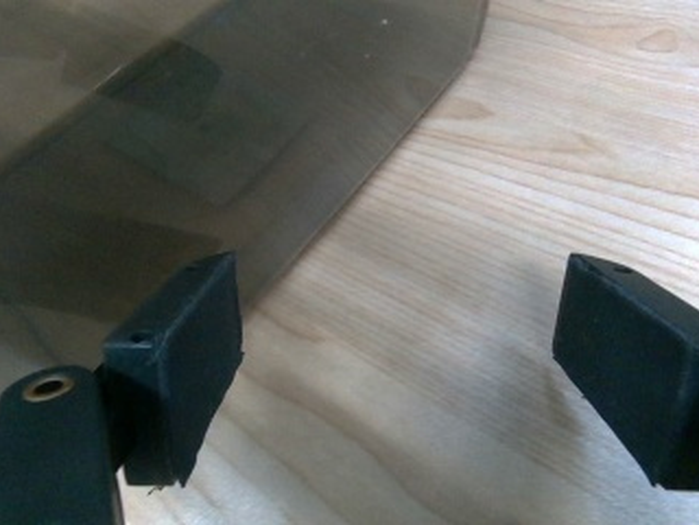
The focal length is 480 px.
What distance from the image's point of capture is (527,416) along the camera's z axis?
10.4cm

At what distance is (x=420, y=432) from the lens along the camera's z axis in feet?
0.35

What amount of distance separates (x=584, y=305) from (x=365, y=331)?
0.172 ft

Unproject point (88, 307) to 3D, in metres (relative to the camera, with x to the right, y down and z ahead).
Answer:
(-0.060, 0.010, 0.109)

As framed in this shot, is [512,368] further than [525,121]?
No

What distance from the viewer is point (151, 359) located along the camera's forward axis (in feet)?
0.21

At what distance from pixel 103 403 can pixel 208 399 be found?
0.063 ft

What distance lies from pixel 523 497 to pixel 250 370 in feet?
0.22

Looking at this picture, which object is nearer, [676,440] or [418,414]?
[676,440]

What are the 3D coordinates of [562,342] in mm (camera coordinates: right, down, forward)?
(49, 18, 109)

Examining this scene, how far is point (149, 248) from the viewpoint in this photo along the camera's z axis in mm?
114

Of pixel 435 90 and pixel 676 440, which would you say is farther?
pixel 435 90

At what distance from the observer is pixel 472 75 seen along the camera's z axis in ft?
0.55

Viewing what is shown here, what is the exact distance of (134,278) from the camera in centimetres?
11.4

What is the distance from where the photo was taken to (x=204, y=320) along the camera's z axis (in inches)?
3.11

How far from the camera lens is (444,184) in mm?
142

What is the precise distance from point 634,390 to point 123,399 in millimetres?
76

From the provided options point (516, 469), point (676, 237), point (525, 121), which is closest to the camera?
point (516, 469)

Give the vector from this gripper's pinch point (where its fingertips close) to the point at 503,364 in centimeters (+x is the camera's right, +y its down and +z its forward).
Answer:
(2.7, 1.7, -0.1)

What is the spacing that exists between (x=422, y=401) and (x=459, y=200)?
6.0 cm

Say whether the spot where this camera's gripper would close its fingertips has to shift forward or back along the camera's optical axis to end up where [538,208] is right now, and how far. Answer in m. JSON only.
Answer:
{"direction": "forward", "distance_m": 0.021}

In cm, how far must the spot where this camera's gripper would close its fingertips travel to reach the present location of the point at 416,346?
1.6

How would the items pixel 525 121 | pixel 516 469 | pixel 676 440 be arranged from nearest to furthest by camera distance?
1. pixel 676 440
2. pixel 516 469
3. pixel 525 121

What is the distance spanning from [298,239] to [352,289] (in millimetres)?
24

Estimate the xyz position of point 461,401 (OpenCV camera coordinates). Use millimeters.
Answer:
(26, 32, 108)

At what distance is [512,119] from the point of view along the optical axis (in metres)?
0.15

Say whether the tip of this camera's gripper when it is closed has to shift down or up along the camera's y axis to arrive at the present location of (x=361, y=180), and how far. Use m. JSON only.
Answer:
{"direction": "up", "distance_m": 0.032}
